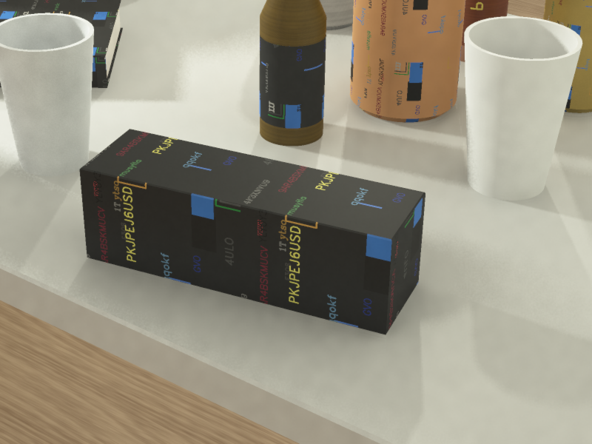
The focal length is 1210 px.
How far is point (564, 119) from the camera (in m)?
0.96
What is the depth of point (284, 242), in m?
0.71
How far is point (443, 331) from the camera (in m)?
0.71
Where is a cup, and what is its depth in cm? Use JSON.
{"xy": [48, 89], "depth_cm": 82.8}
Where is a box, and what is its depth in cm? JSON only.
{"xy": [254, 228], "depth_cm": 71.1}
